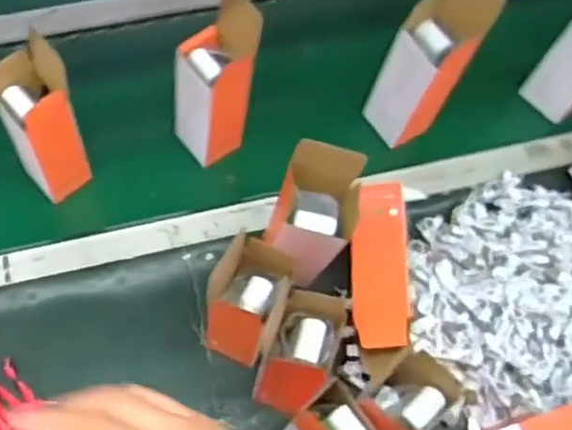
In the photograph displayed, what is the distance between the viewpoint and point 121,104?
0.975 metres

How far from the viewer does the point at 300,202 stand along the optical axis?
0.717 meters

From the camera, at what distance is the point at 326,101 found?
3.219ft

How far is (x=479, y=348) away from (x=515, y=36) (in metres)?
0.436

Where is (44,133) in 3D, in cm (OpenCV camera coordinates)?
(-24.8, -8.4, 68.5)

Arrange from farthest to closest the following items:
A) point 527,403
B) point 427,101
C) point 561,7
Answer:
point 561,7
point 427,101
point 527,403

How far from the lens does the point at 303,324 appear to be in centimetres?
64.0

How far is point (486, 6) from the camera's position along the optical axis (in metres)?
0.750

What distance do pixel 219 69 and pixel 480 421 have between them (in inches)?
18.73

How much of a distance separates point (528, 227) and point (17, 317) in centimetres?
62.1

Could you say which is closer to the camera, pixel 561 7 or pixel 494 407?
pixel 494 407

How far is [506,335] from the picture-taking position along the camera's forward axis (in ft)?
2.605

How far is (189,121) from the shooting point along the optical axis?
0.832 metres

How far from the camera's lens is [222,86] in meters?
0.740

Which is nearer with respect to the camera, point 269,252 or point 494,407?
point 269,252

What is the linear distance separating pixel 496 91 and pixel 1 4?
780 millimetres

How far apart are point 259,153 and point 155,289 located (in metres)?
0.323

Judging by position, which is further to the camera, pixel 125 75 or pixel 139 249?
pixel 125 75

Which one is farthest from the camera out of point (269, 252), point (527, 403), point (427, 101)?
point (427, 101)

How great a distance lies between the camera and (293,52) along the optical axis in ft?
3.261

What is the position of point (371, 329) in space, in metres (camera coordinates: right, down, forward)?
(0.082, 0.117, 0.723)

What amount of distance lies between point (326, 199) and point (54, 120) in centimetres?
28.8

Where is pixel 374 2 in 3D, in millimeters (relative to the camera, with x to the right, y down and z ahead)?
(111, -278, 941)
